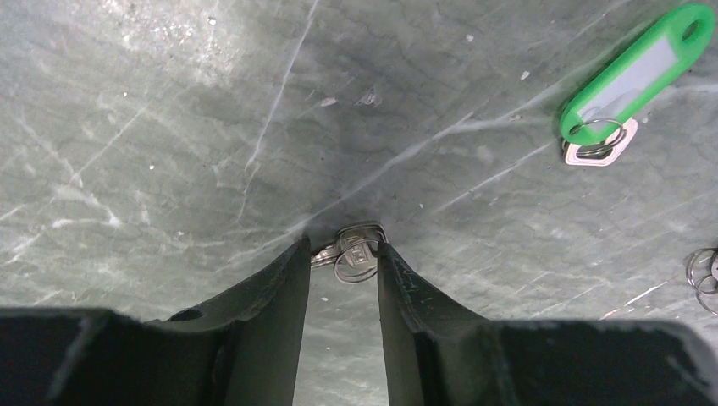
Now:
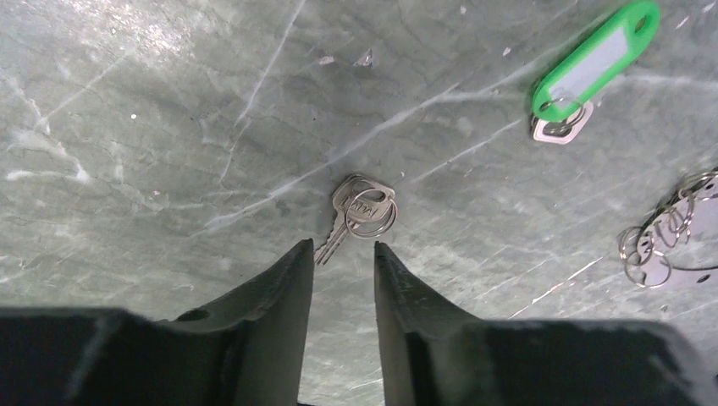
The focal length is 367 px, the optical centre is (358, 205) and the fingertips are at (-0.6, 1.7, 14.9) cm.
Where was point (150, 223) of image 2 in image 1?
[178, 260]
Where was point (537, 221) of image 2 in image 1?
[580, 246]
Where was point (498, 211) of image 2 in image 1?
[532, 238]
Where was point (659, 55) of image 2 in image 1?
[716, 61]
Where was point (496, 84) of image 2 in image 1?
[517, 109]
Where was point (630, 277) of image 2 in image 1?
[703, 303]
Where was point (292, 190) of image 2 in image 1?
[308, 226]
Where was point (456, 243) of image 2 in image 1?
[488, 271]
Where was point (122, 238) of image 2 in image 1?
[155, 274]
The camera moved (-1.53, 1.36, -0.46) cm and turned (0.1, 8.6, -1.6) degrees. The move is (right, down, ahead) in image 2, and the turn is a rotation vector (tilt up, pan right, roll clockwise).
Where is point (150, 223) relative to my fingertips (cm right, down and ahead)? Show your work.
Match in image 1: (178, 260)
Lens distortion: small
With the camera's turn undone = (178, 260) rotated by (-0.1, -8.6, 1.6) degrees = (102, 259)
Shift in x = 102 − 150 = -48 px
Pixels from centre = 102 − 358 = -256 px
Depth = (focal length × move right − pixels from centre × move ahead) ÷ shift = (367 × (-1.53) − (-256) × (-0.46)) ÷ (-48) = (-561.51 − 117.76) ÷ (-48) = -679.27 ÷ (-48) = 14.2 cm
Right of the camera = (x − centre x) × depth ÷ focal length = (150 − 358) × 14.2 ÷ 367 = -8.0 cm
Down from the camera = (y − centre y) × depth ÷ focal length = (223 − 205) × 14.2 ÷ 367 = 0.7 cm
Offset = (right, down, depth) − fingertips = (-8.0, 0.7, 14.2) − (-0.6, 1.7, 14.9) = (-7.4, -1.0, -0.7) cm
Is that point where the fingertips would close? no
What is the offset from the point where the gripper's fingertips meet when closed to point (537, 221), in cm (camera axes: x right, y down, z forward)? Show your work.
Match in image 1: (580, 246)
Lens distortion: small
With the camera's turn undone = (580, 246) rotated by (-0.1, -8.6, 1.6) degrees = (509, 249)
Shift in x = 509 − 537 = -28 px
Pixels from centre = 509 − 358 = 151 px
Depth = (focal length × move right − pixels from centre × move ahead) ÷ shift = (367 × (-1.53) − 151 × (-0.46)) ÷ (-28) = (-561.51 − (-69.46)) ÷ (-28) = -492.05 ÷ (-28) = 17.6 cm
Right of the camera = (x − centre x) × depth ÷ focal length = (537 − 358) × 17.6 ÷ 367 = 8.6 cm
Down from the camera = (y − centre y) × depth ÷ focal length = (221 − 205) × 17.6 ÷ 367 = 0.8 cm
Offset = (right, down, depth) − fingertips = (8.6, 0.8, 17.6) − (-0.6, 1.7, 14.9) = (9.2, -0.9, 2.7) cm
Is that point where the fingertips would close? no
